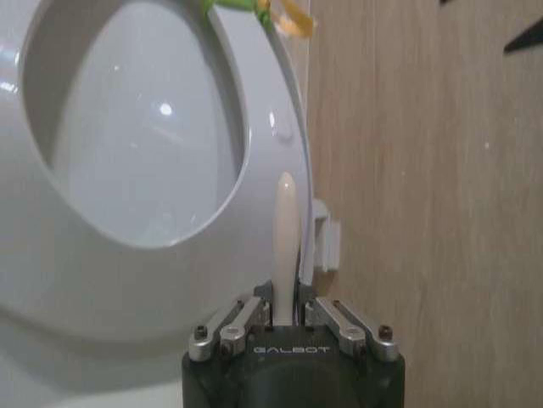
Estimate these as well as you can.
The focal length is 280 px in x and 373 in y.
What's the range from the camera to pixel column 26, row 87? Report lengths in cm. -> It's 23.3 cm away.
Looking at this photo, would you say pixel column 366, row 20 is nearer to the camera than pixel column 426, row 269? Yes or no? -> No.
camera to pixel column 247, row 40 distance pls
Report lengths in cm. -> 38.3 cm, roughly.
